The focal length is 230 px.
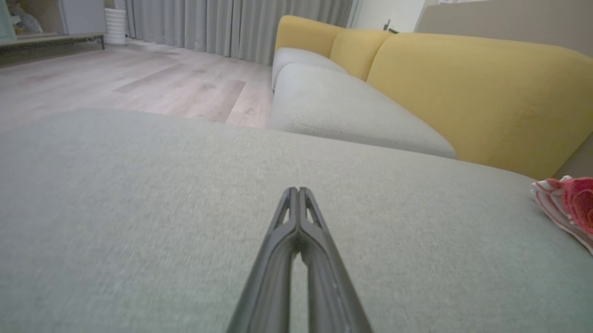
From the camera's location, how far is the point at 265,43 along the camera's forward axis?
124.98 inches

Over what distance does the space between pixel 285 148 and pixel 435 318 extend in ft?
0.833

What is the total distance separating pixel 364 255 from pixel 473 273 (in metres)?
0.105

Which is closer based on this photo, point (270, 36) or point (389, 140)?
point (389, 140)

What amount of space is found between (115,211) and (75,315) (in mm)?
83

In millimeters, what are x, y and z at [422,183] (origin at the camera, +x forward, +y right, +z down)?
(321, 180, 10)

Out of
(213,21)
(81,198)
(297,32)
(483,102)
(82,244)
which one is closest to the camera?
(82,244)

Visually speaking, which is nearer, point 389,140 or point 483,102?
point 389,140

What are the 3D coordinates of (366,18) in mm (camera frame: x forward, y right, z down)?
(2477, 780, -1765)

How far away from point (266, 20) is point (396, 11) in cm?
186.6

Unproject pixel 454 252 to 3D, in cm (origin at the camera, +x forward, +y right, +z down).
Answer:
(21.7, 15.5, 7.5)

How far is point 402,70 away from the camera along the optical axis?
45.23 inches

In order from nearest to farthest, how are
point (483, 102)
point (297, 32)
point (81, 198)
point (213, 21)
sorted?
point (81, 198)
point (483, 102)
point (297, 32)
point (213, 21)

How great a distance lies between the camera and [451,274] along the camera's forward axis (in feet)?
0.637

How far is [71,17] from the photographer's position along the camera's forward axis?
1.712 metres

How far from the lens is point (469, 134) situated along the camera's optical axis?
71.5 centimetres

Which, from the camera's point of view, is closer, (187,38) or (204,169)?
(204,169)

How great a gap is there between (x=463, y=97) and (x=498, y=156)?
238 millimetres

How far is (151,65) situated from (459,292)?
2.548m

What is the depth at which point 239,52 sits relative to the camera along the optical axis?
3.212m

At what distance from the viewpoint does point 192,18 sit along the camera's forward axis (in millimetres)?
2945

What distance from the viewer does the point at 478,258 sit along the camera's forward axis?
216 mm

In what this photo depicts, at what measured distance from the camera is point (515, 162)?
0.643 meters
